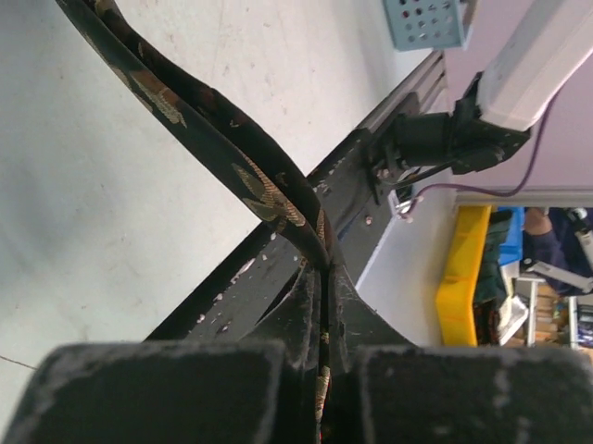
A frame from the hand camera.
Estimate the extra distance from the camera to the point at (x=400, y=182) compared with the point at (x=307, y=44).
~152mm.
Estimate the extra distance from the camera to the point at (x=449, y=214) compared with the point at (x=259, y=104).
~478mm.
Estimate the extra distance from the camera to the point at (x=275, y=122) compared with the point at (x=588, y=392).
~260mm.
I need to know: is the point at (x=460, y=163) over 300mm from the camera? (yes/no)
Yes.
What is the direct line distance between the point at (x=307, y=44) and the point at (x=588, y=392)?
~333mm.
